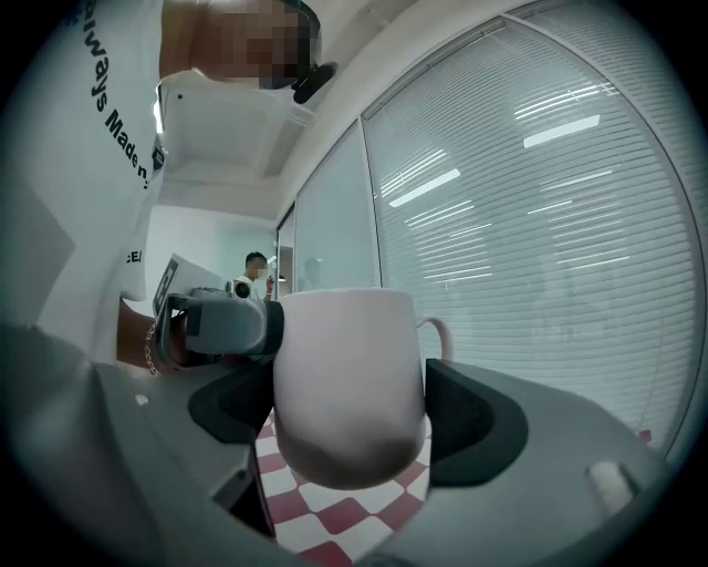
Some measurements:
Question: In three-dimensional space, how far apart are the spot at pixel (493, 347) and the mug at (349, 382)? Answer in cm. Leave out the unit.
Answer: 52.7

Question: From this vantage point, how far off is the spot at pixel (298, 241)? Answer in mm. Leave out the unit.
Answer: 1587

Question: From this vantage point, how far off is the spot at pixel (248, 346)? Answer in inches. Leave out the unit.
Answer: 2.4

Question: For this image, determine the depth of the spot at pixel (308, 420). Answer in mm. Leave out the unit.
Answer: 53

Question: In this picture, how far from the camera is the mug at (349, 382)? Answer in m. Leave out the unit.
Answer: 0.053

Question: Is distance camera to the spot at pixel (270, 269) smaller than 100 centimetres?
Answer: nope

